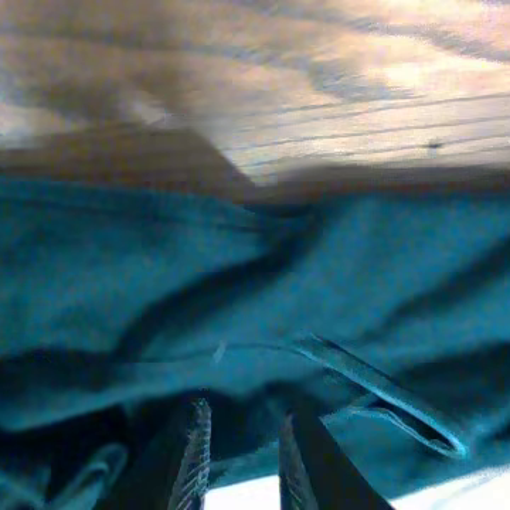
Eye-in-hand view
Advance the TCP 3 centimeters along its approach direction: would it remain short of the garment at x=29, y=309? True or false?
True.
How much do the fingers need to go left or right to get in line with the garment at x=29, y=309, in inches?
left 2.6
